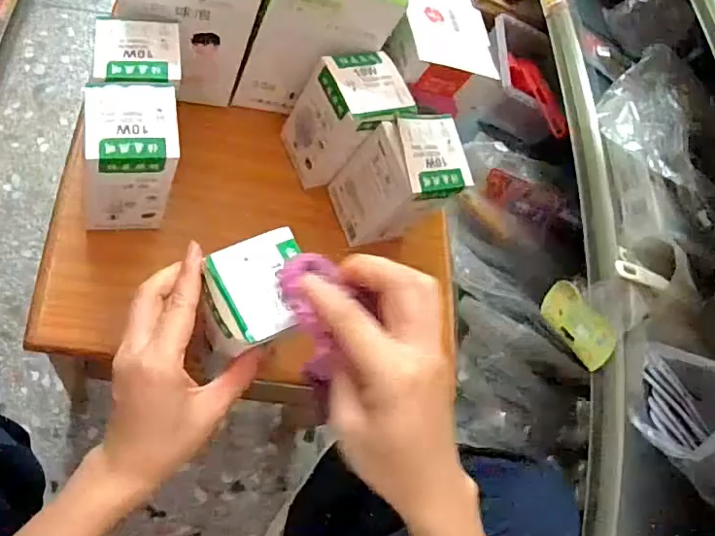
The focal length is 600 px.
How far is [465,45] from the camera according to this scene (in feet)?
1.553

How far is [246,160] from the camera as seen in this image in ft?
1.745

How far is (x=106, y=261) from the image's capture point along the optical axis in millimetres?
456

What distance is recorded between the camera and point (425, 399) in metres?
0.294

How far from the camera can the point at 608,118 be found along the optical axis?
683 millimetres

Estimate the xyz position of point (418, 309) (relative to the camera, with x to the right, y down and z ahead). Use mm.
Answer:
(32, 21, 312)

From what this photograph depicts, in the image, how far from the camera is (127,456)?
324 millimetres

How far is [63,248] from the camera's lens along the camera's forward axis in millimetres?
431

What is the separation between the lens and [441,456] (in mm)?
306

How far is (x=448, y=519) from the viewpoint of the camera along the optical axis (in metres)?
0.309
